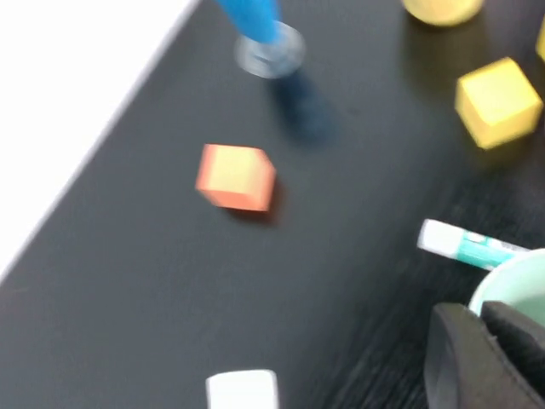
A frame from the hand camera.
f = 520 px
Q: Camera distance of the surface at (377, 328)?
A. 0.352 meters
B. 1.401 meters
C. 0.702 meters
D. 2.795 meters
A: A. 0.352 meters
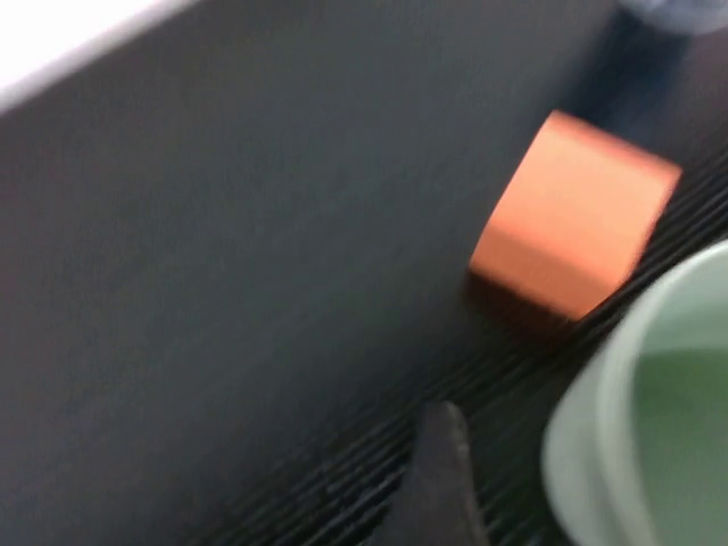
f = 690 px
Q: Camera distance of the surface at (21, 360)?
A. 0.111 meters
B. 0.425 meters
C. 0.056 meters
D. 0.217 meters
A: D. 0.217 meters
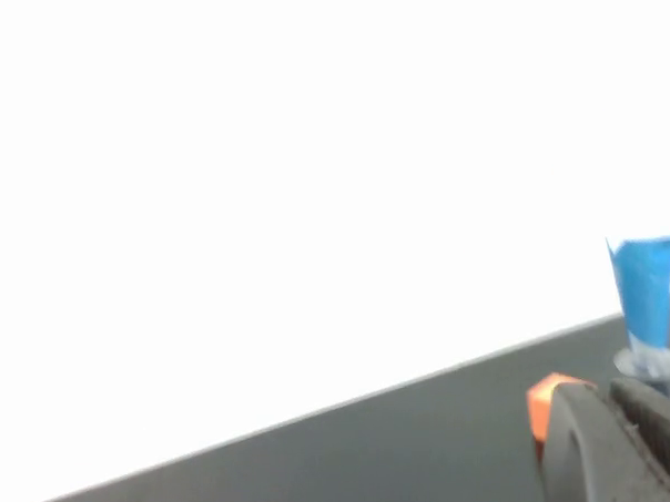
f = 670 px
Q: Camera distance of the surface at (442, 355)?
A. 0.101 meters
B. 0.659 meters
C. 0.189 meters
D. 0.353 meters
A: B. 0.659 meters
